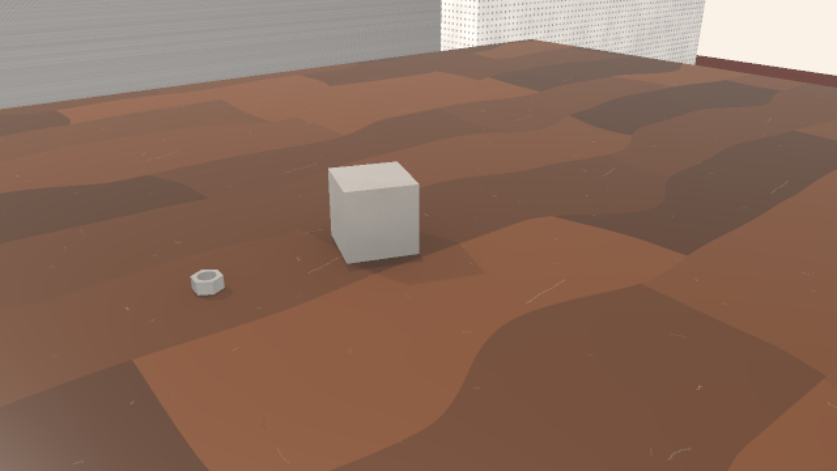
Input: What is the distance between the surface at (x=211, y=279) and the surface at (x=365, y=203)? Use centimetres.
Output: 6.0
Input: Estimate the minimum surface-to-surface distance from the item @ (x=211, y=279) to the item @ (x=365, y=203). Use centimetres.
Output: 4.5
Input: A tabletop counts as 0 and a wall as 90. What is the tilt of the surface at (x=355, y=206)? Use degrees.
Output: 90
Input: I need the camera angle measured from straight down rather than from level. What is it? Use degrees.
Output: 66
